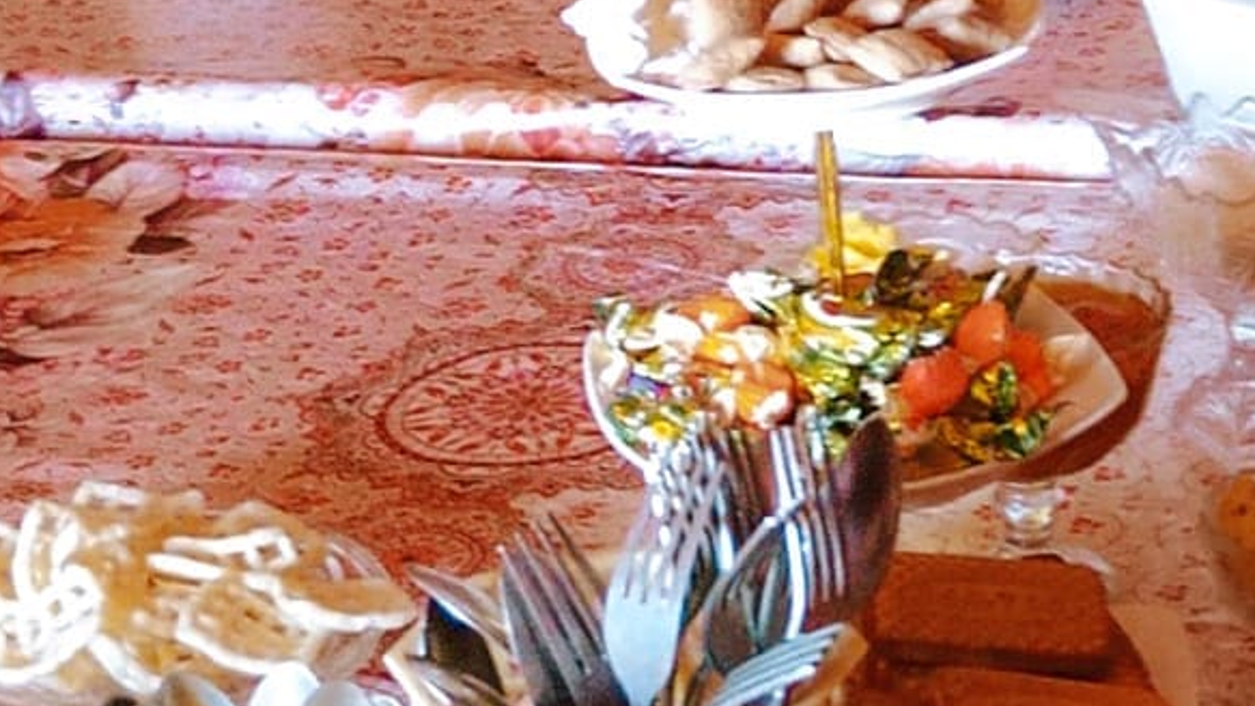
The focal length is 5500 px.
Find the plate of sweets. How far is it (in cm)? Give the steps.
Position in the image: (859, 360)
Edges: (588, 354), (1118, 373)
Size in the image = sqrt((1118 - 588)**2 + (373 - 354)**2) = 530 px
Real size ~ 17.8 cm
Distance = focal length * real size / size in the image = 5500 * 17.8 / 530 = 184.7 cm
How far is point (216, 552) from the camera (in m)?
1.831
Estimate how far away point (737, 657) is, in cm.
160.3
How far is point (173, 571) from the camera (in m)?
1.823
